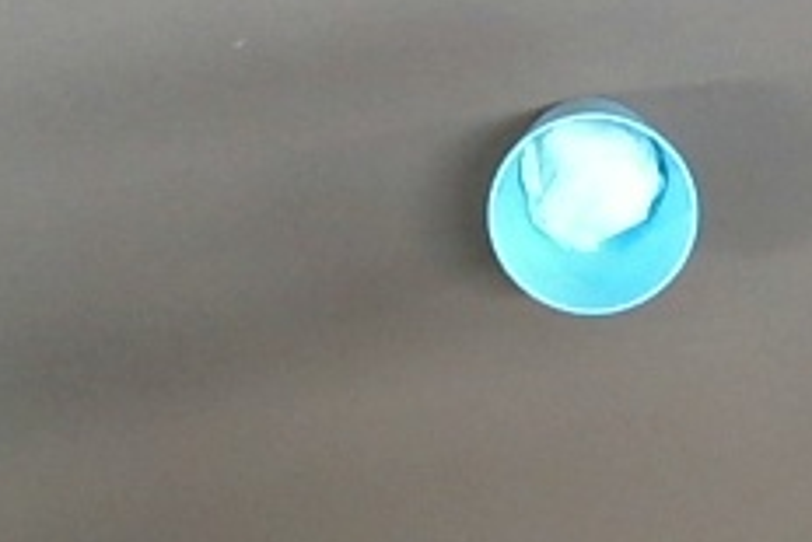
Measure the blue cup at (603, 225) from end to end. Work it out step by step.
True size: about 8.4 cm
Edges: (519, 141), (663, 285)
Apparent size = sqrt((663 - 519)^2 + (285 - 141)^2) = 204 px
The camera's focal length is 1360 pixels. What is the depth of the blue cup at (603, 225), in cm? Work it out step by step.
Distance = focal length * true size / apparent size = 1360 * 8.4 / 204 = 56.0 cm
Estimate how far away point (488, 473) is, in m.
0.617
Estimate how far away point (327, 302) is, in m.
0.594
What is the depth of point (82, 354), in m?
0.601
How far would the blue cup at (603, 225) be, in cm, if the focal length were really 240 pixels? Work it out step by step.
Distance = focal length * true size / apparent size = 240 * 8.4 / 204 = 9.9 cm
